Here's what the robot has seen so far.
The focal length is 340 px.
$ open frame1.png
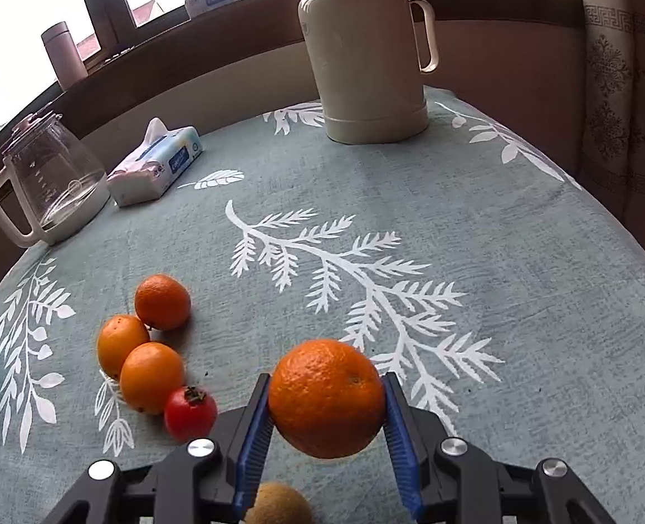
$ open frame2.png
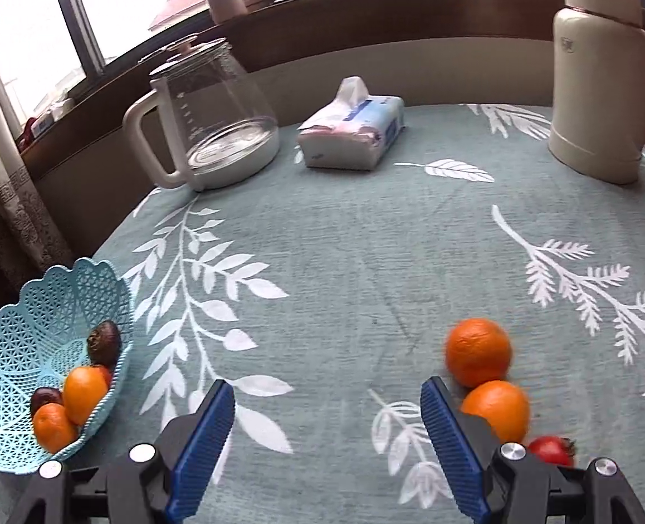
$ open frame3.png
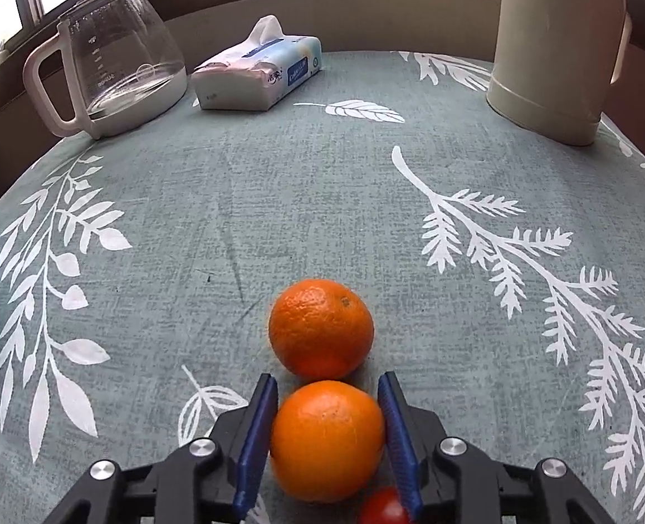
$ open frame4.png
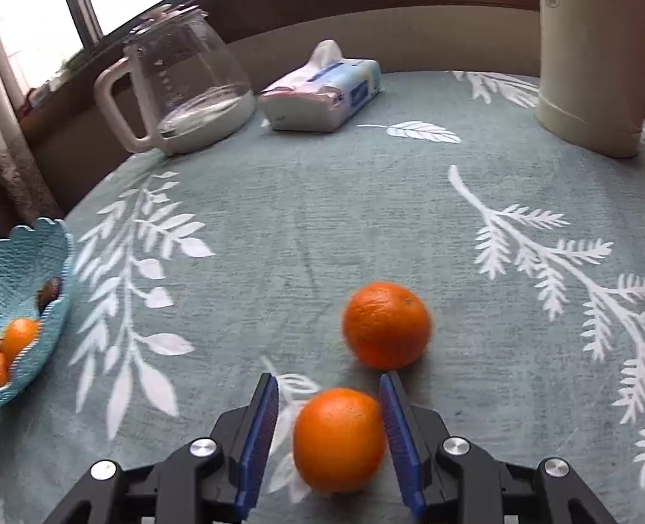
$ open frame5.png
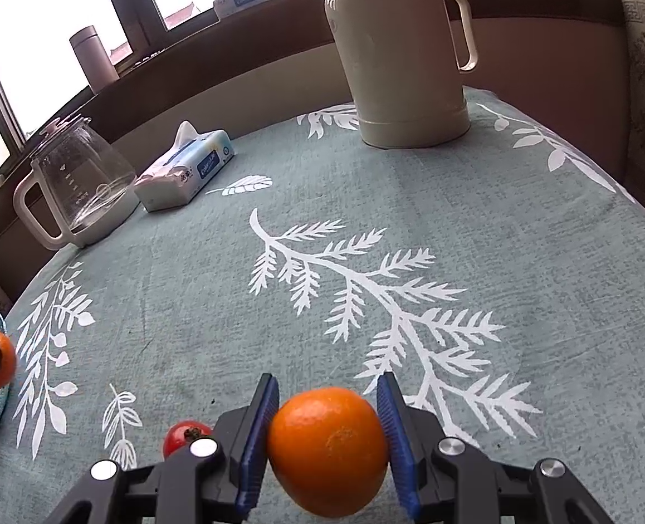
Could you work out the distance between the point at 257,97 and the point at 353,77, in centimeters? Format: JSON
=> {"result_cm": 30.6}
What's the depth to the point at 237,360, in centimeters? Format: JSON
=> {"result_cm": 18.2}
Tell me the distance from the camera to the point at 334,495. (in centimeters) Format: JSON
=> {"result_cm": 7.6}
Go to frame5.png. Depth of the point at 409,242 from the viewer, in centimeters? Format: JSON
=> {"result_cm": 20.9}
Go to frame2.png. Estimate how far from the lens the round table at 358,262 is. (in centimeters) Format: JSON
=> {"result_cm": 26.4}
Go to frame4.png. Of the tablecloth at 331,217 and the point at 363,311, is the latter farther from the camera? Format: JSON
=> {"result": false}
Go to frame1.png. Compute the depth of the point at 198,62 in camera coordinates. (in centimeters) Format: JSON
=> {"result_cm": 52.0}
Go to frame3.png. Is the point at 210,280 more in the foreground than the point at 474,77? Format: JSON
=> {"result": true}
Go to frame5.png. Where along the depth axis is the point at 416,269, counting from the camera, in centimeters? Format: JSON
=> {"result_cm": 19.0}
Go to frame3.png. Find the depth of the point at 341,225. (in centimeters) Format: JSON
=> {"result_cm": 18.5}
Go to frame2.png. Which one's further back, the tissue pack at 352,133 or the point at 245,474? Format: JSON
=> {"result": "tissue pack at 352,133"}
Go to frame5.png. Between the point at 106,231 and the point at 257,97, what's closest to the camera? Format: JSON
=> {"result": "point at 106,231"}
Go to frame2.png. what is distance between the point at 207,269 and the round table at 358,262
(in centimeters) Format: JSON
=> {"result_cm": 14.1}
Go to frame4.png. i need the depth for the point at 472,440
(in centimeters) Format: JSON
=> {"result_cm": 11.6}
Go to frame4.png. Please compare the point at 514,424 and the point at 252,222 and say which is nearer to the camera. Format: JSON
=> {"result": "point at 514,424"}
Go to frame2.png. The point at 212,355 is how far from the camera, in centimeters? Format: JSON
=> {"result_cm": 23.3}
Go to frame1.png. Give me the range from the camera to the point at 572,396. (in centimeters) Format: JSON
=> {"result_cm": 11.5}
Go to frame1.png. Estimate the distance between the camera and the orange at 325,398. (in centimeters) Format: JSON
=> {"result_cm": 9.1}
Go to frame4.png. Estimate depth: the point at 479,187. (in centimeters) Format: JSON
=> {"result_cm": 22.1}
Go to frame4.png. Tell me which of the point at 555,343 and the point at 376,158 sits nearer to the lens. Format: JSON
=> {"result": "point at 555,343"}
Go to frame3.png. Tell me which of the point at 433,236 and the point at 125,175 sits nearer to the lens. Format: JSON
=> {"result": "point at 433,236"}
